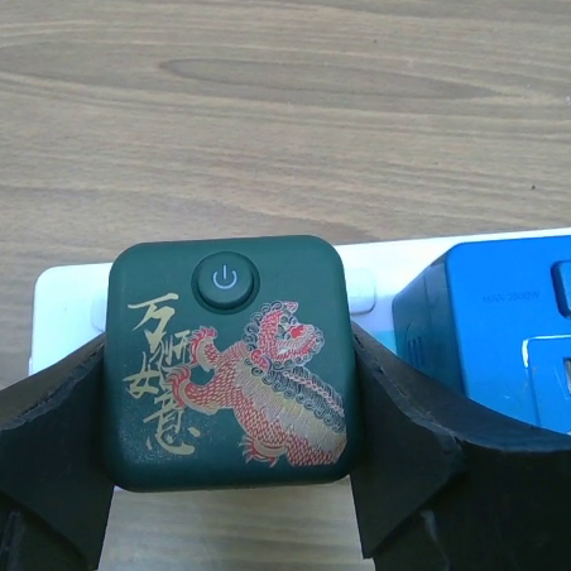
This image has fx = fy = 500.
Assuming the lens faces south, is the white power strip east or west of the dark green plug?
East
If a sheet slid horizontally across the camera's lens and covered the white power strip before the dark green plug, which side did it come in from, right or left?
Left
In a depth map coloured red for near and blue for far, would the dark green plug be redder than the white power strip?
Yes
Does `assert z(the dark green plug) <= z(the white power strip)` pass, with z the distance along the camera's optical axis?
Yes
If pixel rows were numbered from the bottom of the photo upward, which of the white power strip or the dark green plug would sit on a higher-numbered row?
The white power strip
